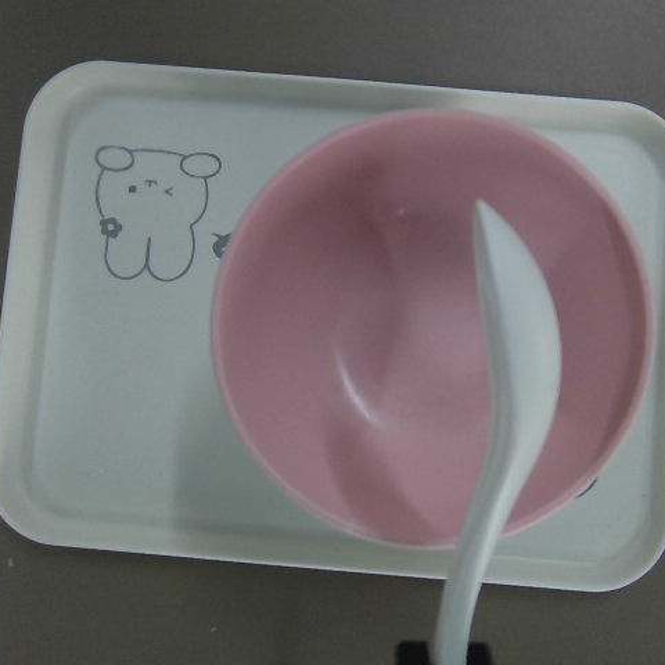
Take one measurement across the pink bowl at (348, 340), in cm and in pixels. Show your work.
Actual size ≈ 14.7 cm
Opposite edges: (216, 371), (646, 282)
Size in the image = √((646 − 216)² + (371 − 282)²) = 439 px
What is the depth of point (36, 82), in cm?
30.4
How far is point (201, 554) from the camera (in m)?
0.284
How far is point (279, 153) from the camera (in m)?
0.300
